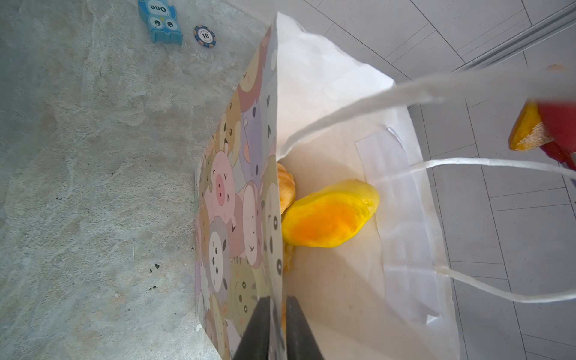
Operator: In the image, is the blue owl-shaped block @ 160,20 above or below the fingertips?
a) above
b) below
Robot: a) above
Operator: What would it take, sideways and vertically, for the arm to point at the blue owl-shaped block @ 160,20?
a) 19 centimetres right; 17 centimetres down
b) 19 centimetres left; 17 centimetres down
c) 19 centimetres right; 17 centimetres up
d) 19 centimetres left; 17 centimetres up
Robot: d) 19 centimetres left; 17 centimetres up
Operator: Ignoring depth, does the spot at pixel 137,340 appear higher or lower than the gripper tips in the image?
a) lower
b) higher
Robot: a) lower
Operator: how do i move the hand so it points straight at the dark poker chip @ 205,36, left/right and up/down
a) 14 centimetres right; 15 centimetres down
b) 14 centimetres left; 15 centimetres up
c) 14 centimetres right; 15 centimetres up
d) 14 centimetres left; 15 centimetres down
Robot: b) 14 centimetres left; 15 centimetres up
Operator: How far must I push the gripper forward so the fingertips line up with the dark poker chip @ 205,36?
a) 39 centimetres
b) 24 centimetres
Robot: a) 39 centimetres
